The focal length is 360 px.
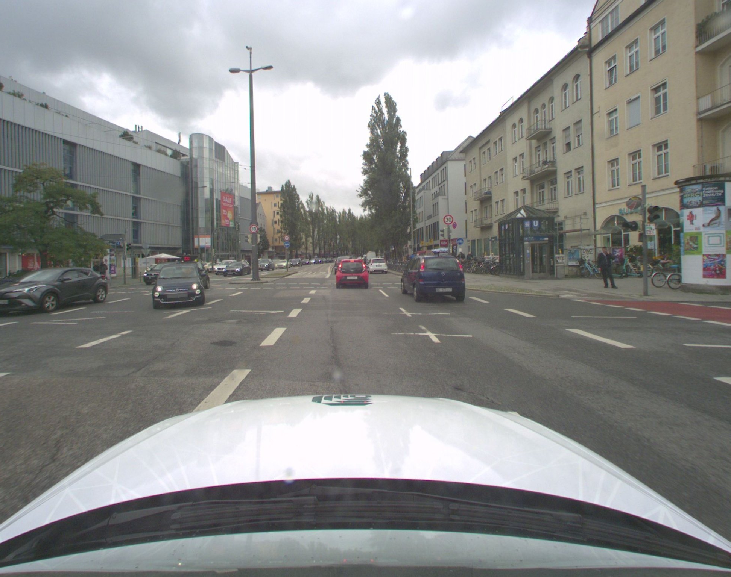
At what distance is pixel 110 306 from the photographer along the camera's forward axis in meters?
12.7

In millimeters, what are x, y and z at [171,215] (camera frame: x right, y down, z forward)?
(-35577, -13088, 63122)

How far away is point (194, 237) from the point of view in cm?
6547

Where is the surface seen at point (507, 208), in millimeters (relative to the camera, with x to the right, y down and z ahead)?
(17187, -9837, 45546)

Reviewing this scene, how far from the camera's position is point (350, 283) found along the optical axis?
17.9 metres

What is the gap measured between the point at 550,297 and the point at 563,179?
85.1 ft

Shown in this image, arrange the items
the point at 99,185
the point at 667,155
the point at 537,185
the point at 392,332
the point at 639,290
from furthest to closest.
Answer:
the point at 99,185 → the point at 537,185 → the point at 667,155 → the point at 639,290 → the point at 392,332

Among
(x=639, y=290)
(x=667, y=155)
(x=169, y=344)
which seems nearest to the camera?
(x=169, y=344)

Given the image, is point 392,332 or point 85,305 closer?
point 392,332

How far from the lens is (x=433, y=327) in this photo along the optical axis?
793 cm

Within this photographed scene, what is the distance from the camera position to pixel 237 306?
38.4 feet

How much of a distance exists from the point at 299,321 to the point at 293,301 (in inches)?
154

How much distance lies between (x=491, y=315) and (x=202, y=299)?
9.09 meters

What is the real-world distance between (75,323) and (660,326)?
13883mm

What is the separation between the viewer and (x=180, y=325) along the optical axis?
8530 mm

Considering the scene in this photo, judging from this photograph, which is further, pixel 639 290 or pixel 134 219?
pixel 134 219

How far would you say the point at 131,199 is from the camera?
53610 millimetres

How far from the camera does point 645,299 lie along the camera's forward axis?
1270 centimetres

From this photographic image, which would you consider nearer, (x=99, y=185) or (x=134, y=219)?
(x=99, y=185)

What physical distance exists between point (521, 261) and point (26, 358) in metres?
21.4

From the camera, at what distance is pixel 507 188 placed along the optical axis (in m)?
45.3

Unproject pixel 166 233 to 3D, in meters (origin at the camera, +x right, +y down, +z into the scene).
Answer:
(-35.60, -9.63, 61.76)

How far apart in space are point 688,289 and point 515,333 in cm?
1128
